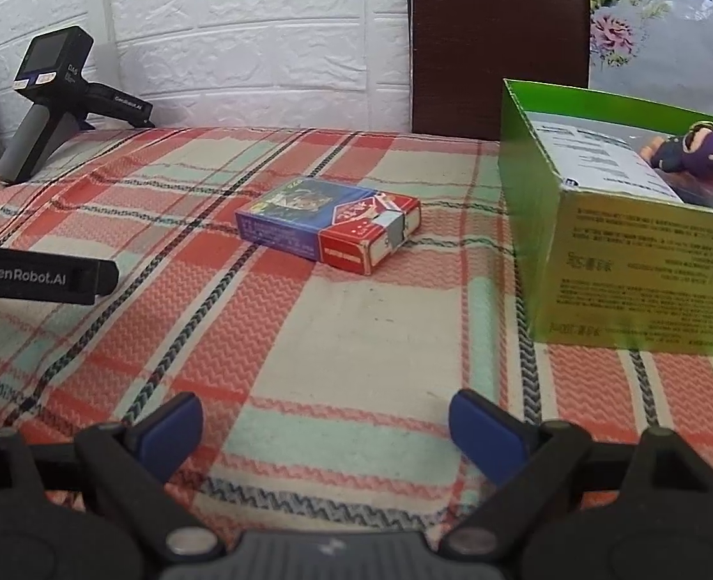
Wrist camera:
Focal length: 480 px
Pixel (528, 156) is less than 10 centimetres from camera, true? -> no
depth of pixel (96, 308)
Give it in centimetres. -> 21.0 centimetres
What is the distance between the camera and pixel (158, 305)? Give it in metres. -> 0.212 metres
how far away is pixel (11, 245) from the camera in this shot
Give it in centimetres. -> 27.3 centimetres
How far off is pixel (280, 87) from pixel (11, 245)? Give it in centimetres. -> 31.6 centimetres
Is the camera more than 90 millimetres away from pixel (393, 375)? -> yes
